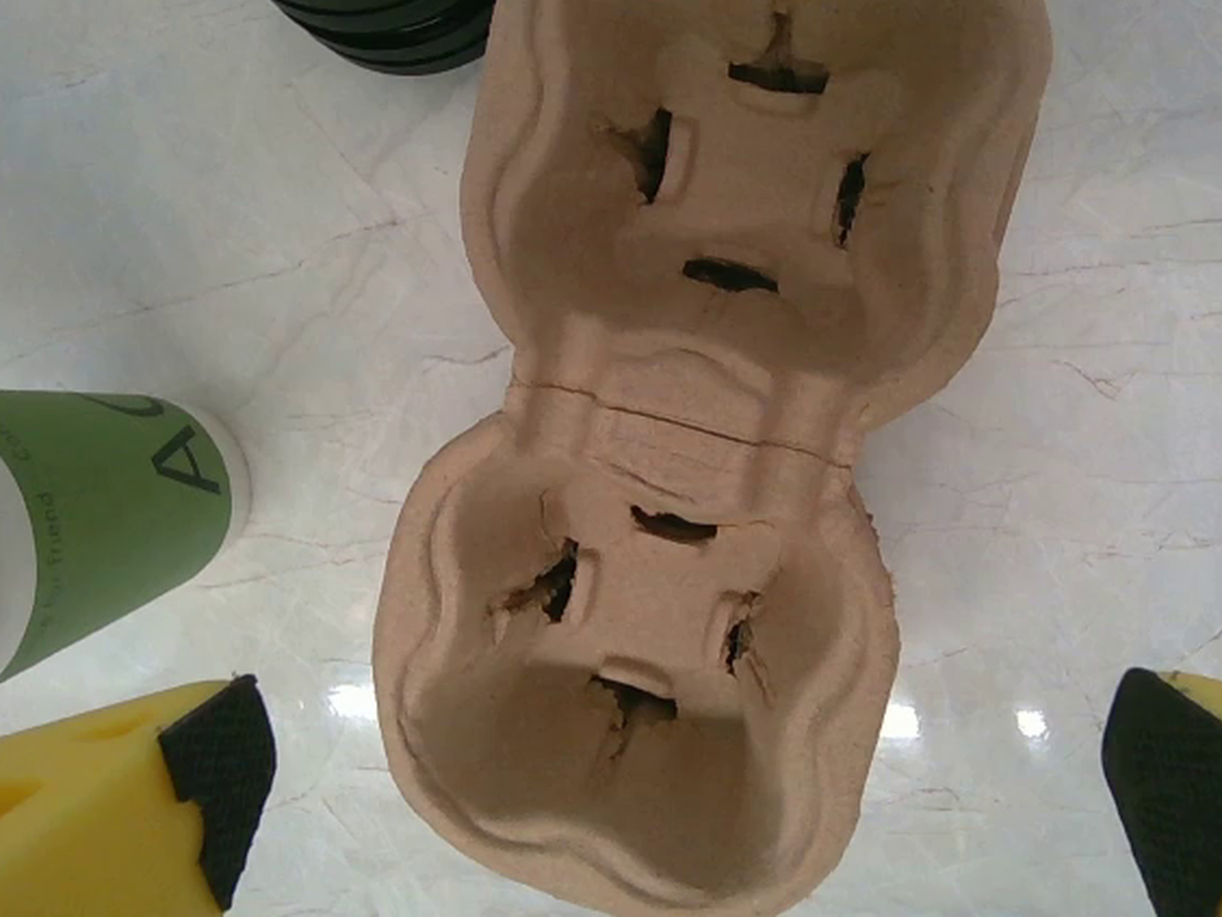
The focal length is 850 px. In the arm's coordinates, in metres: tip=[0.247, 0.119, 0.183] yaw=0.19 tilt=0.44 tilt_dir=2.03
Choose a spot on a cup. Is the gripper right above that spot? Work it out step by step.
Cup: pixel (87, 527)
Spot straight below the gripper: (743, 527)
Gap right in the image ≈ -0.170 m
Gap up in the image ≈ 0.000 m
Image right, in the arm's axes = (cos(yaw), sin(yaw)) = (cos(0.19), sin(0.19)) = (0.982, 0.189)
Image up, in the arm's axes = (-sin(yaw), cos(yaw)) = (-0.189, 0.982)
Move = gap right × image right + gap up × image up = -0.170 × (0.982, 0.189) + 0.000 × (-0.189, 0.982) = (-0.167, -0.032) m
Goal = tip + move = (0.247, 0.119) + (-0.167, -0.032) = (0.080, 0.087) m
Length of the move = √((-0.167)² + (-0.032)²) = 0.170 m
Lined up (within 0.02 m)? 0.170 ≥ 0.02, so no
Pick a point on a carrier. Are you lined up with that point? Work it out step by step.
Carrier: pixel (705, 397)
Spot straight below the gripper: (743, 527)
Gap right in the image ≈ -0.004 m
Gap up in the image ≈ 0.033 m
Image right, in the arm's axes = (cos(yaw), sin(yaw)) = (cos(0.19), sin(0.19)) = (0.982, 0.189)
Image up, in the arm's axes = (-sin(yaw), cos(yaw)) = (-0.189, 0.982)
Move = gap right × image right + gap up × image up = -0.004 × (0.982, 0.189) + 0.033 × (-0.189, 0.982) = (-0.010, 0.032) m
Goal = tip + move = (0.247, 0.119) + (-0.010, 0.032) = (0.237, 0.151) m
Length of the move = √((-0.010)² + 0.032²) = 0.034 m
Lined up (within 0.02 m)? 0.034 ≥ 0.02, so no
